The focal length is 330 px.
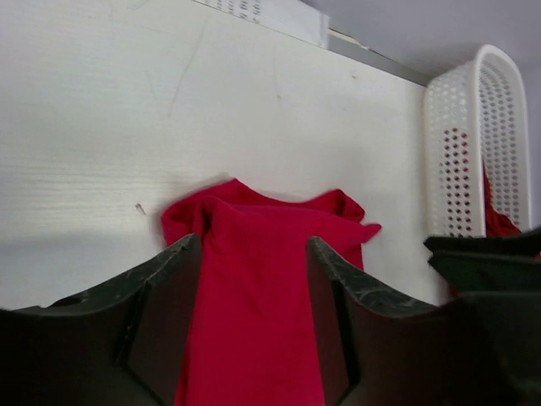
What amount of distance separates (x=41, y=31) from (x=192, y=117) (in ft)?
0.359

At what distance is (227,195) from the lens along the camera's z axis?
0.279 meters

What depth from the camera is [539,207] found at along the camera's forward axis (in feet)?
1.915

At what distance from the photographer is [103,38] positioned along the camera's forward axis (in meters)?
0.228

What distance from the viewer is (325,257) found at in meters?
0.113

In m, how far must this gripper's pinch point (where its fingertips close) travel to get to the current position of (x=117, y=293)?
0.074

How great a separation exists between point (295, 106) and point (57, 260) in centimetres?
25.3

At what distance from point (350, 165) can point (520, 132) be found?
0.403 m

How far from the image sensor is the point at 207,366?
262mm

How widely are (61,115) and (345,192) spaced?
0.292 meters

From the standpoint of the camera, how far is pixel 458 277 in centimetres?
26.3

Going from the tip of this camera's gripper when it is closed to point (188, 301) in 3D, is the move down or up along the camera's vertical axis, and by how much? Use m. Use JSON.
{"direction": "down", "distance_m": 0.021}

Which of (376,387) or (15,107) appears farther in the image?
(15,107)

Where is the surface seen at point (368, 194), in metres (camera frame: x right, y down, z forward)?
(0.133, -0.015, 0.422)

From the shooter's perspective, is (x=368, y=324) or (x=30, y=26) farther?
(x=30, y=26)

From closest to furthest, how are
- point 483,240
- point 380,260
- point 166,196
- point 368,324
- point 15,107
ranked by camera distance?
point 368,324 < point 15,107 < point 166,196 < point 483,240 < point 380,260

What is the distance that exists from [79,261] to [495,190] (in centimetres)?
67.9

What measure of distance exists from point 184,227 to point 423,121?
0.430 metres

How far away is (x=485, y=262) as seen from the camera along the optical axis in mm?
255

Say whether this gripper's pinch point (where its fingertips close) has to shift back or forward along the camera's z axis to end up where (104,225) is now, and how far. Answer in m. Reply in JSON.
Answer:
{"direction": "forward", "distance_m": 0.077}

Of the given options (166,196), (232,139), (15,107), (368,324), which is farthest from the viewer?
(232,139)

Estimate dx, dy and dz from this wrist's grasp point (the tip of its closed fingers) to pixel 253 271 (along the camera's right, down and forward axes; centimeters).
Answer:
(-0.4, 4.0, 14.2)

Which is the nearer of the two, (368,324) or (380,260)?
(368,324)

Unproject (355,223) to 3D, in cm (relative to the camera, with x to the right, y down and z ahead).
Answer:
(10.1, 1.9, 36.7)

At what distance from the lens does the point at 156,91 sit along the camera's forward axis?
0.252m

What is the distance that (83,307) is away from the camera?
2.76 inches

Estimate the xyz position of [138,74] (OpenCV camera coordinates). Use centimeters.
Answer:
(-9.3, -9.7, 24.3)
